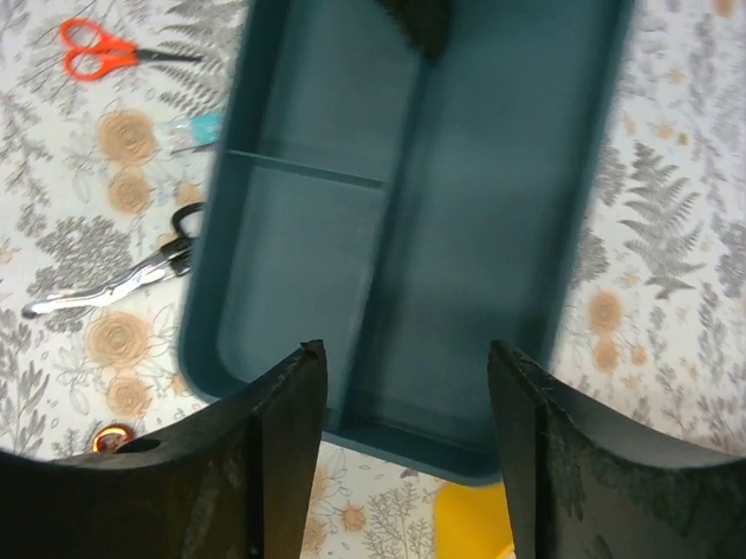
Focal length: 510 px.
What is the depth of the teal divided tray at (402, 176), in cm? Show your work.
True size ≈ 15.7 cm
Edge pixels: (215, 165), (574, 248)
Apparent size = √((574 - 215)² + (248 - 165)²) = 368 px
Depth = focal length · true size / apparent size = 510 · 15.7 / 368 = 21.8 cm
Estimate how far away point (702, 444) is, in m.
0.518
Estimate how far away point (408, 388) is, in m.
0.224
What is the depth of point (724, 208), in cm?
52.8
